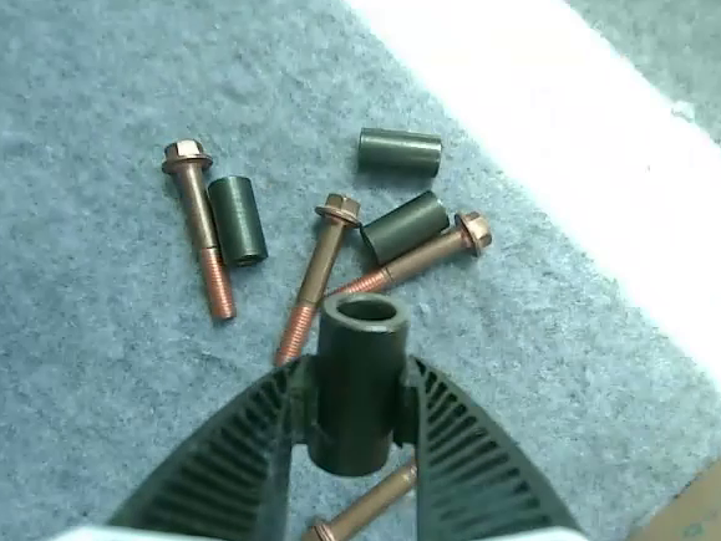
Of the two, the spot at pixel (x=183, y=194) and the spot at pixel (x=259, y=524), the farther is the spot at pixel (x=183, y=194).
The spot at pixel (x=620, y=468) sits 9.1 inches from the camera.
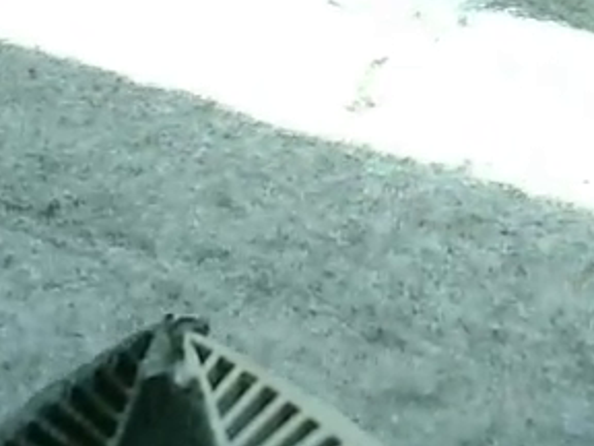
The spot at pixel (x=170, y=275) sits 9.4 inches from the camera.
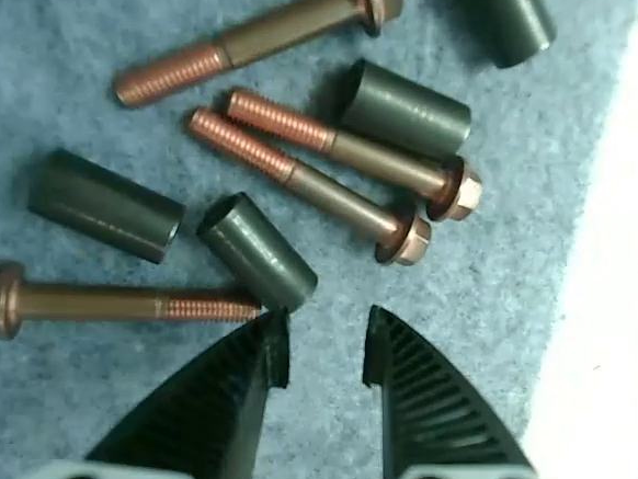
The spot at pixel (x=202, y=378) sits 3.9 inches from the camera.
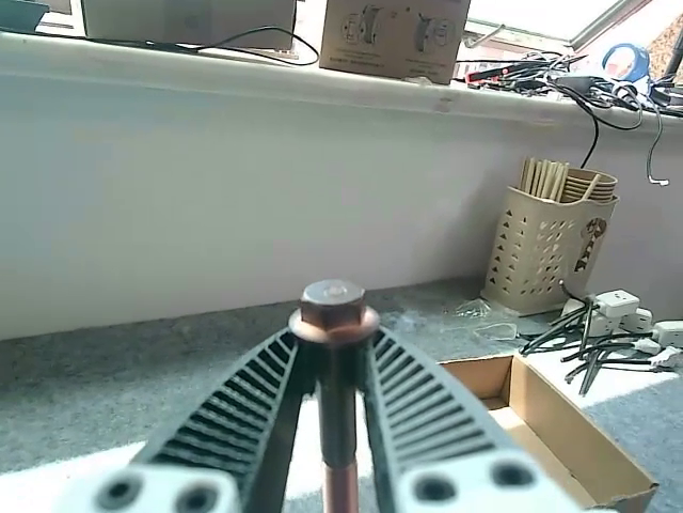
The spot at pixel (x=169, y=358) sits 18.1 inches from the camera.
